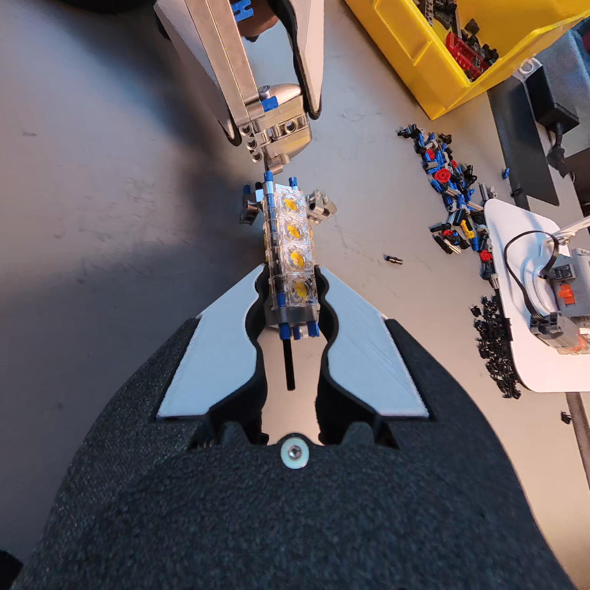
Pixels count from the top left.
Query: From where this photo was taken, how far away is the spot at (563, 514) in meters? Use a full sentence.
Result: In this image, the depth of the spot at (563, 514) is roughly 0.229 m.
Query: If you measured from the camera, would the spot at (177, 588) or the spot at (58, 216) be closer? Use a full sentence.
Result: Comparing the spot at (177, 588) and the spot at (58, 216), the smaller distance from the camera belongs to the spot at (177, 588).
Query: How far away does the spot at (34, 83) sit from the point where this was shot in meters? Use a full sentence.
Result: The z-distance from the camera to the spot at (34, 83) is 0.158 m.
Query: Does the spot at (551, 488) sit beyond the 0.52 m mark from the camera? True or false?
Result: false
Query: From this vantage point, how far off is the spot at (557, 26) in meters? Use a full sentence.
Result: Along the camera's viewing axis, the spot at (557, 26) is 0.241 m out.
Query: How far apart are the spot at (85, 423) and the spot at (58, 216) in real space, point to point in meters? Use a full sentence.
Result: The straight-line distance between the spot at (85, 423) and the spot at (58, 216) is 0.118 m.
